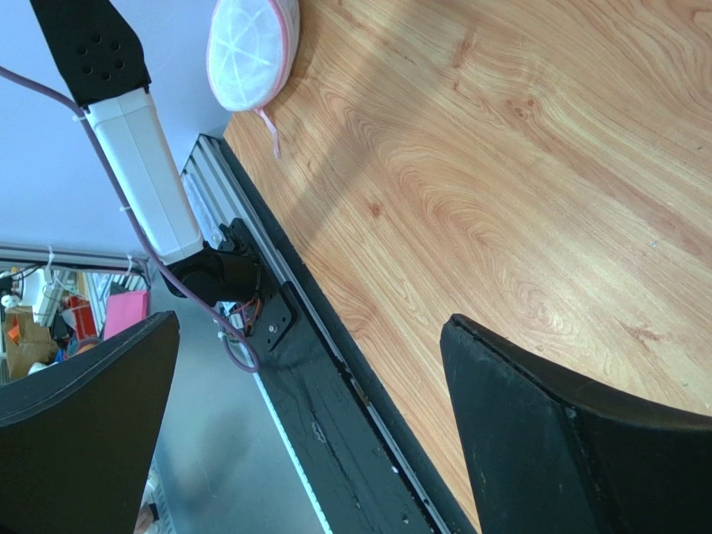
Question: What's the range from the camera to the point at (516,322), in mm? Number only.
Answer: 394

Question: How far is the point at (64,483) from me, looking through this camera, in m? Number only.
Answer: 0.079

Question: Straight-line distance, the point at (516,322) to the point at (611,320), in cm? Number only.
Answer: 6.8

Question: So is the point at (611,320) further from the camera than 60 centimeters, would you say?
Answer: No.

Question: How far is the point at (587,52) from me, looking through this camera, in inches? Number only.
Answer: 14.7

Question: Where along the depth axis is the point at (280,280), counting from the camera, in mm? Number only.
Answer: 603

